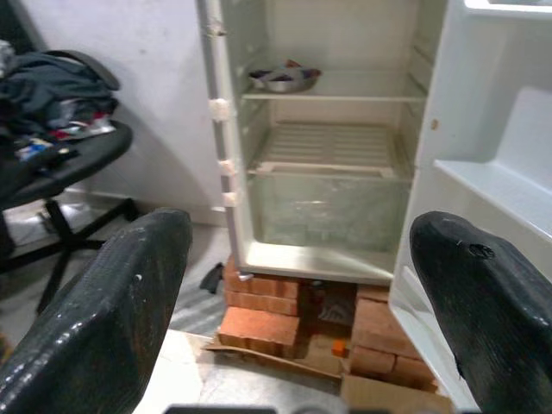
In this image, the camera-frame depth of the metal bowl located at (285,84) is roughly 71.3 cm.
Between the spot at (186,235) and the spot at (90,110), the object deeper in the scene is the spot at (90,110).
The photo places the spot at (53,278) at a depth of 110.1 cm.
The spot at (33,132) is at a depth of 90.0 cm.
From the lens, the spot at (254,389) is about 85.9 cm away.
